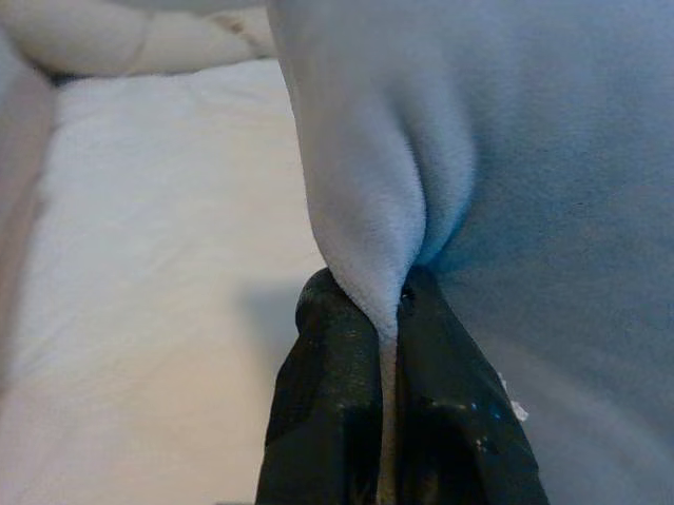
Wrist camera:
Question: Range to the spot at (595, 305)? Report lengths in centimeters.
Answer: 8.7 cm

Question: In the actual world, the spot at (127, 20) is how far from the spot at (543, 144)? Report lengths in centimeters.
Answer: 115.1 cm

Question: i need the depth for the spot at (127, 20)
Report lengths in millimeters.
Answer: 975 mm

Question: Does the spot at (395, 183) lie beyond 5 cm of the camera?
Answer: yes

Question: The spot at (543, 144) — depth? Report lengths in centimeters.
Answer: 8.4 cm

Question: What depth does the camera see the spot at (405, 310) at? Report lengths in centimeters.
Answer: 7.1 cm

